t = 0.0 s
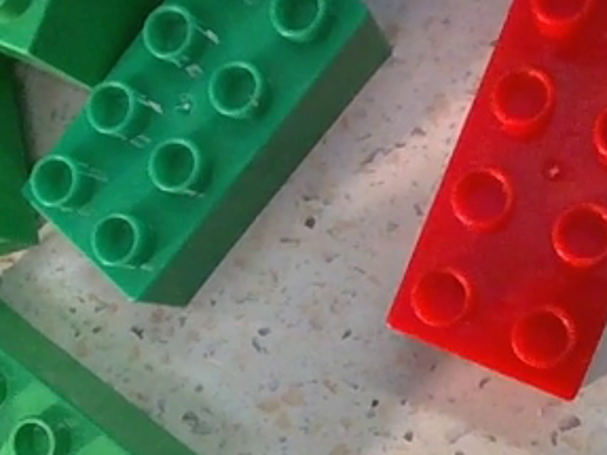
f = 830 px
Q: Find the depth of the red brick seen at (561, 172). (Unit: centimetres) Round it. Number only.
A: 12
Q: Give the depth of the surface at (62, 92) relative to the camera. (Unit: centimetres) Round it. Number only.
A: 18
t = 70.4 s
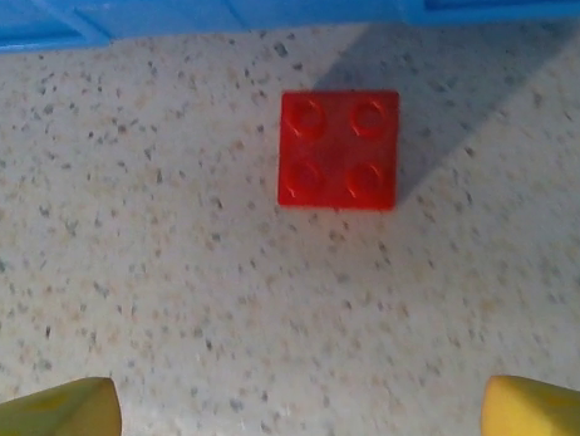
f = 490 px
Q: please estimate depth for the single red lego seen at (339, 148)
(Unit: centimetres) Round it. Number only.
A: 13
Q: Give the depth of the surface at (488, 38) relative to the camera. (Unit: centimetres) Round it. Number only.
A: 14
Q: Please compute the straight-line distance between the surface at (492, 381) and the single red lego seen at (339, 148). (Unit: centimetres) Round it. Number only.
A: 7
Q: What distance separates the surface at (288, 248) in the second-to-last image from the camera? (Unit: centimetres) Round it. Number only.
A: 16
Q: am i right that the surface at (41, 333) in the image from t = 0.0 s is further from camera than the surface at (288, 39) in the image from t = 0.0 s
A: Yes
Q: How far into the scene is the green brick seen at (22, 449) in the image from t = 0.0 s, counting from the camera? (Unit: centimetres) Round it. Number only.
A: 14
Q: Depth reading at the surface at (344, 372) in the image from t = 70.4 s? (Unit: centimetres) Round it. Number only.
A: 15
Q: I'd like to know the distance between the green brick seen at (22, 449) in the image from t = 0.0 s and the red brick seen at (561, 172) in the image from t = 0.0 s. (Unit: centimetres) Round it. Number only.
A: 10
